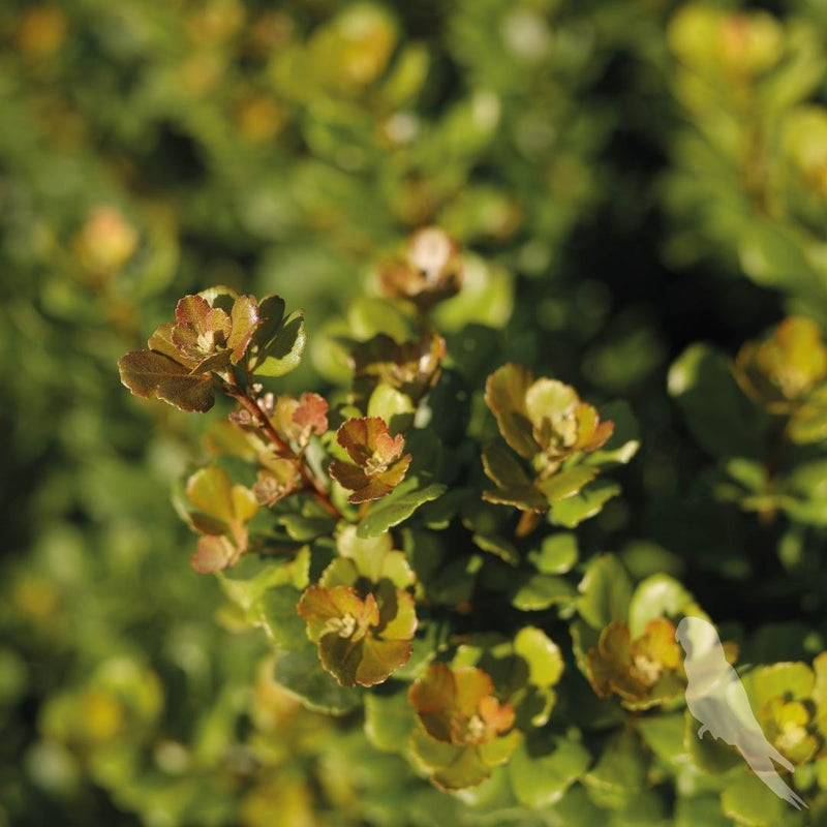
Input: what is distance of the reddish stem seen at (284, 449) to the camera
Tell me briefly.
Output: It's roughly 23.3 cm from the lens.
Input: what is distance of the bronze-tinted leaf seen at (165, 380) to the camera
Tell me briefly.
Output: It's roughly 22.4 cm from the lens.
Input: what is distance of the rosette of leaves seen at (213, 347) to the camera
Tell me briefly.
Output: It's roughly 22.5 cm from the lens.
Input: what is distance of the green leaf seen at (714, 404) to the camera
Tell me briefly.
Output: It's roughly 29.3 cm from the lens.
Input: longest dimension the rosette of leaves seen at (213, 347)
Tell me briefly.
Output: I'd put the rosette of leaves seen at (213, 347) at 3.3 cm.
Input: Before I do anything, I need to know how wide the green leaf seen at (714, 404) is. Tell me briefly.
Output: About 1.4 cm across.
Input: Would you mind estimating how wide the reddish stem seen at (284, 449) is? Tell me briefly.
Output: Probably around 0.2 cm.
Input: Distance of the bronze-tinted leaf seen at (165, 380) relative to the green leaf seen at (714, 404)? Tell me briefly.
Output: 12.9 cm or so.
